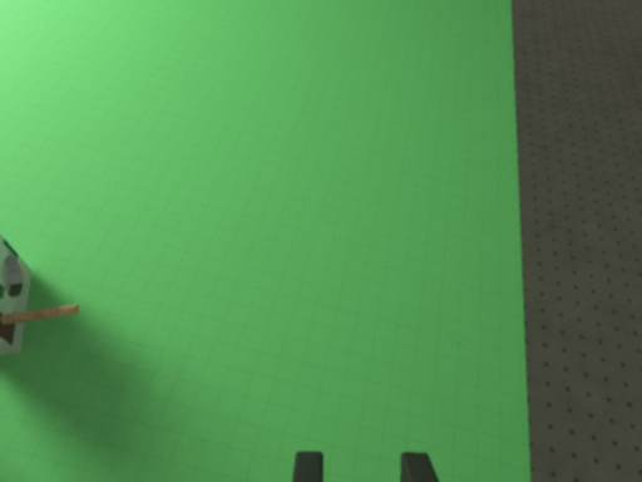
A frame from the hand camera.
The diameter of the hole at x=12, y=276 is 3.0 cm.
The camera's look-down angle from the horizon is 56 degrees.
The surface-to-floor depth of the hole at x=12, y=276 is 0.8 cm.
